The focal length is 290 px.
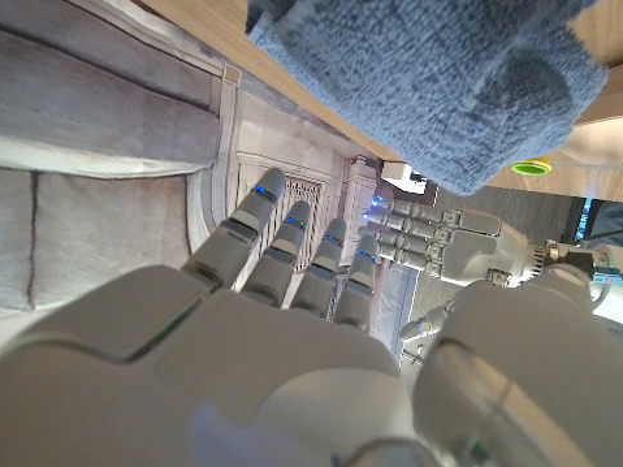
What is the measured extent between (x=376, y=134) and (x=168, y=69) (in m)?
0.43

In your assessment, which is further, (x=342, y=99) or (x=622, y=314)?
(x=622, y=314)

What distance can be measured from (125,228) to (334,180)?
411mm

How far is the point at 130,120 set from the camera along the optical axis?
42.4 centimetres

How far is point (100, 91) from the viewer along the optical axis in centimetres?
39.7

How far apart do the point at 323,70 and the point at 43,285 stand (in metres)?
0.43

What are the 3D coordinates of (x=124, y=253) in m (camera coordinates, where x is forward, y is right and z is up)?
(0.445, -0.255, -0.026)

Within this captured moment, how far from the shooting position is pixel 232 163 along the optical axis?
20.46 inches

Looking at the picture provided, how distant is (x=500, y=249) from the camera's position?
0.30m

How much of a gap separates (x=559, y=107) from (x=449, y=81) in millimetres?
85

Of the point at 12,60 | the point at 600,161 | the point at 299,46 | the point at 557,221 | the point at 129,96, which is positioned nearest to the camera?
the point at 299,46

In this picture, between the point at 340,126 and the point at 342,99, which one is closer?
the point at 342,99

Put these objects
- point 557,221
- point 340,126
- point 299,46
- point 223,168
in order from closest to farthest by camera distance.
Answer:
point 299,46 < point 223,168 < point 340,126 < point 557,221

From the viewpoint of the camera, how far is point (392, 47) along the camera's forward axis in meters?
0.09

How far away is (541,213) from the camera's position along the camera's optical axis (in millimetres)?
1679

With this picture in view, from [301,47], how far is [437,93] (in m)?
0.05

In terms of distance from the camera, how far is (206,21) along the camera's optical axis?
15.66 inches

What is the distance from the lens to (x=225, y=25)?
391mm

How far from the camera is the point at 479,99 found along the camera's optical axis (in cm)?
10.2

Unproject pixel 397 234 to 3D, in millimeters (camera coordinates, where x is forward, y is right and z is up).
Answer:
(374, 116, -2)

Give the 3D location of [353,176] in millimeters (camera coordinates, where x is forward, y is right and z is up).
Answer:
(734, 110, 134)

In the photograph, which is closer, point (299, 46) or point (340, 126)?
point (299, 46)

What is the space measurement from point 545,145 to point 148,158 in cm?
46.6
